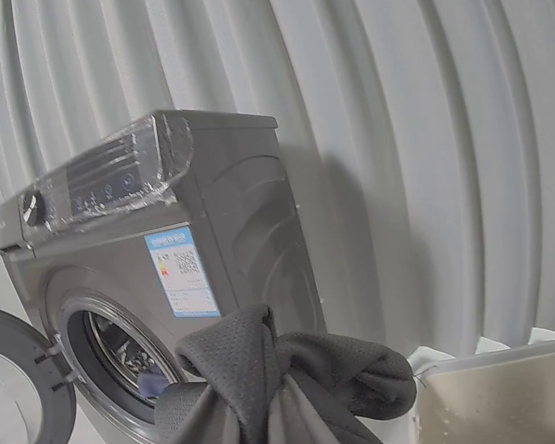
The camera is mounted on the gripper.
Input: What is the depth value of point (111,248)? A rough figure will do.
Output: approximately 0.35 meters
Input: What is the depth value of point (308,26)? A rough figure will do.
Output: approximately 0.68 meters
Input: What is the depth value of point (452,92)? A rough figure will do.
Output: approximately 0.64 meters
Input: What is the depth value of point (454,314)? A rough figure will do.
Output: approximately 0.81 meters
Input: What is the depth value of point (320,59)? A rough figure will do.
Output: approximately 0.70 meters
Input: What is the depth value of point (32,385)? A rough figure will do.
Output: approximately 0.46 meters
